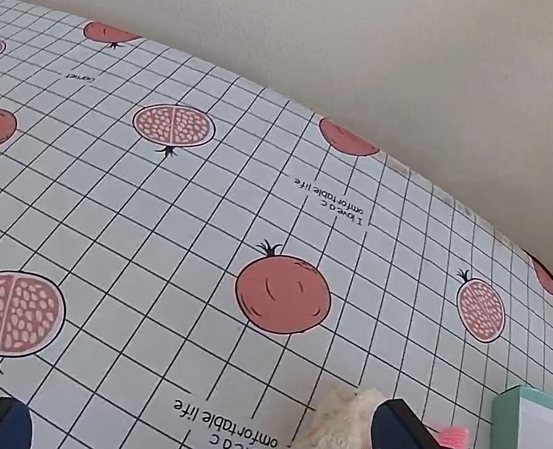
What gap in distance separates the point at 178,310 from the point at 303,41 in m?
0.35

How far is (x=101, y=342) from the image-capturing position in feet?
0.75

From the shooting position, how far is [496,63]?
39.6 cm

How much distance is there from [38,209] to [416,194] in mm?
345

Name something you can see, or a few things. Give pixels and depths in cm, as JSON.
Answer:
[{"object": "scrunchie", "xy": [339, 445], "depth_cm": 19.8}]

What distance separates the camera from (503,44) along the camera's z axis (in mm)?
380

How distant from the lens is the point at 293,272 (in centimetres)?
30.7

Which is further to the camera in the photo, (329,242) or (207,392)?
(329,242)

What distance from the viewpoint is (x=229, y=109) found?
1.316 ft

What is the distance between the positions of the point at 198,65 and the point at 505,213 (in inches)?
16.31

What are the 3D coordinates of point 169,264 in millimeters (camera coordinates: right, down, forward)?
(-71, 26, 276)

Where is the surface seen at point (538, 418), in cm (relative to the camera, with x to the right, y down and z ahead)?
(24.9, 16.0, 30.2)

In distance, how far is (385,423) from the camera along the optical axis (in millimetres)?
102

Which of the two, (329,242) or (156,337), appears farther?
(329,242)

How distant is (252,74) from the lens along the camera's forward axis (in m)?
0.51

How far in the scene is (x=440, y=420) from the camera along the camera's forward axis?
0.27m

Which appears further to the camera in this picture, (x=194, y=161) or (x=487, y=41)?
(x=487, y=41)

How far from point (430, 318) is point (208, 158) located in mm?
226
